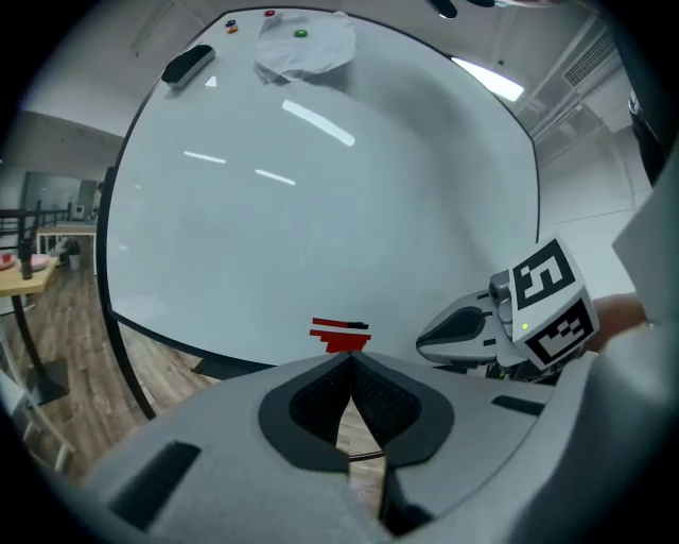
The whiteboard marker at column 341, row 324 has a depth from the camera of 10.0 inches.
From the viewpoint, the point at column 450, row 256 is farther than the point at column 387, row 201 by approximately 1.6 inches.
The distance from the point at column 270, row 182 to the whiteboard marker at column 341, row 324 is 9.5 inches.
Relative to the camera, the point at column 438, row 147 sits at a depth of 9.2 inches.
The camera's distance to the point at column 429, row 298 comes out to 11.0 inches.
